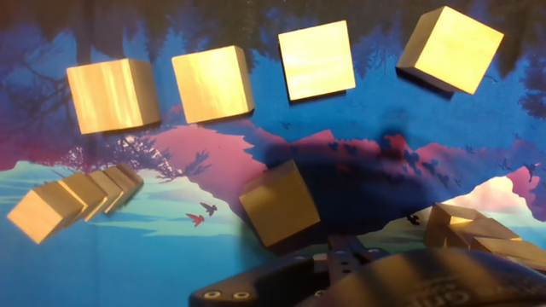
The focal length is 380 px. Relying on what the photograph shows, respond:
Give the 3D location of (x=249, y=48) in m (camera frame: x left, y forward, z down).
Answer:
(0.030, 0.398, -0.110)

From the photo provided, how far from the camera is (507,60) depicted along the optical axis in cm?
40.0

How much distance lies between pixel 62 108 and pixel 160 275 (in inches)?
8.38

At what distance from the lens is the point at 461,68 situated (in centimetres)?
34.4

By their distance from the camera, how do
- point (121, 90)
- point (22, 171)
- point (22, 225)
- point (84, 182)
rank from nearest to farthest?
point (22, 225)
point (84, 182)
point (121, 90)
point (22, 171)

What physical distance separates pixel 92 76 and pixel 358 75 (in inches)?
10.12

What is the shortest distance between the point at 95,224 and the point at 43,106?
13.9cm

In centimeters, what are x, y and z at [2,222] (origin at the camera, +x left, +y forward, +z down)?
(31.1, 43.5, 7.6)

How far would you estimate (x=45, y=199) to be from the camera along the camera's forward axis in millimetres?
281

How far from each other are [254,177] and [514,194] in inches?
11.29

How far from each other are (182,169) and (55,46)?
0.180 metres

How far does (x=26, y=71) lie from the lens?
0.403 metres

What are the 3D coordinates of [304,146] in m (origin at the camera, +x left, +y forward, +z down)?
(-0.029, 0.418, -0.010)

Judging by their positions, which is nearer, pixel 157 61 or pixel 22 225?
pixel 22 225

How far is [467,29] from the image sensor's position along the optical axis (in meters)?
0.337

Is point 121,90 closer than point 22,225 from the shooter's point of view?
No

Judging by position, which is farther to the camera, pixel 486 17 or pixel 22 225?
pixel 486 17

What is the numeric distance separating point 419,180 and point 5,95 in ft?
1.484

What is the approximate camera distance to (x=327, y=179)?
42.5 cm

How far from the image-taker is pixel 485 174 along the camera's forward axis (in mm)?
423

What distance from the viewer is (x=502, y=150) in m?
0.418

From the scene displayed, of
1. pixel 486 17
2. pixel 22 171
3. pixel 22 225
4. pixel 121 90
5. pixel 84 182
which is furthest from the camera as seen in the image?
pixel 22 171

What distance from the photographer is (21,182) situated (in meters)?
0.425
